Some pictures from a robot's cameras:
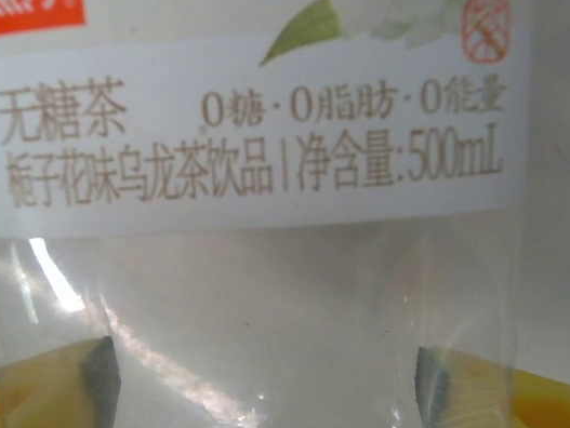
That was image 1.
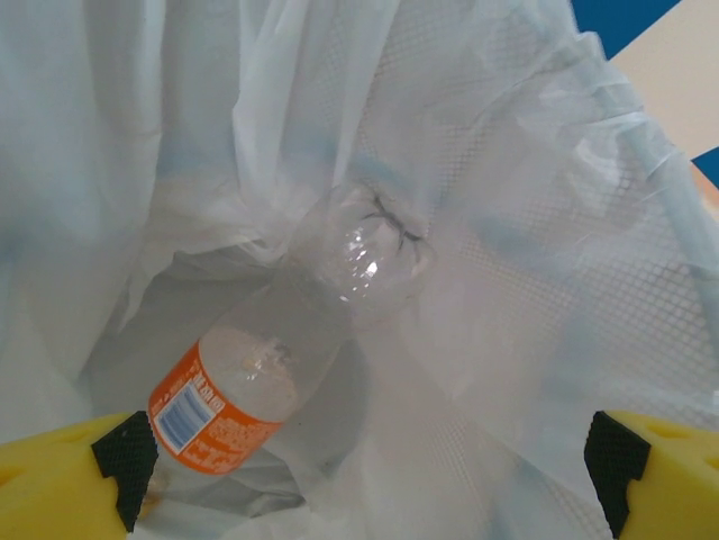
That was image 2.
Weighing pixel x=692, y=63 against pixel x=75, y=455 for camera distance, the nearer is pixel x=75, y=455.
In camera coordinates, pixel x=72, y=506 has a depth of 7.1 centimeters.
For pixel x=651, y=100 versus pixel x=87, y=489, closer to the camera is pixel x=87, y=489.
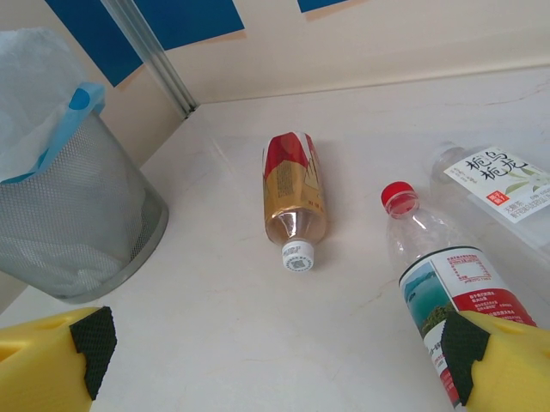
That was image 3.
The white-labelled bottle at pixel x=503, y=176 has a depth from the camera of 27.6 centimeters.
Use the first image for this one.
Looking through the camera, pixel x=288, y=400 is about 9.8 centimeters away.
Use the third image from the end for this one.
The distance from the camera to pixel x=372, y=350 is 9.7 centimeters.
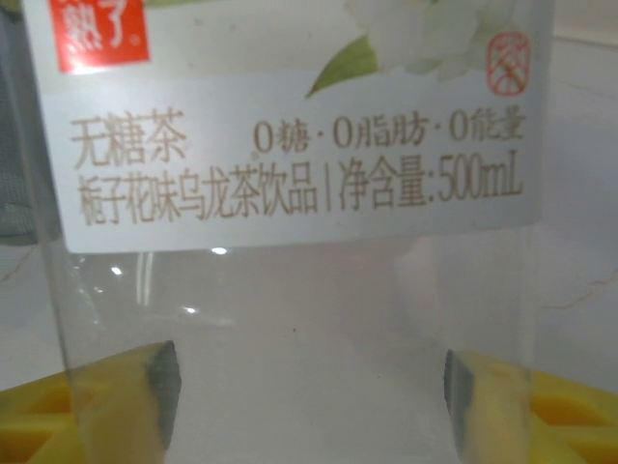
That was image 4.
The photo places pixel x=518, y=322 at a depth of 26.5 centimeters.
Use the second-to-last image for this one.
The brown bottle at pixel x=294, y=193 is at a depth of 34.7 centimeters.
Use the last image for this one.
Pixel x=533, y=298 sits 26.9 centimeters from the camera.
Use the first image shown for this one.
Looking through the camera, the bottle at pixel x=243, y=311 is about 9.5 centimeters away.
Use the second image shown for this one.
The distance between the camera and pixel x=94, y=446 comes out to 7.7 centimeters.
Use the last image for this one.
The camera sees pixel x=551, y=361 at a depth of 23.5 centimeters.
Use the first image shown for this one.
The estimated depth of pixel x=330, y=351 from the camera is 9.6 centimeters.
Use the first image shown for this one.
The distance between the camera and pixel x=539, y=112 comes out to 13.0 centimeters.
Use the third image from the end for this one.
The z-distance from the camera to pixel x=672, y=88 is 38.5 centimeters.
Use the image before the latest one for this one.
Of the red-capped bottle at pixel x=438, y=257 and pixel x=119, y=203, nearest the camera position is the red-capped bottle at pixel x=438, y=257.
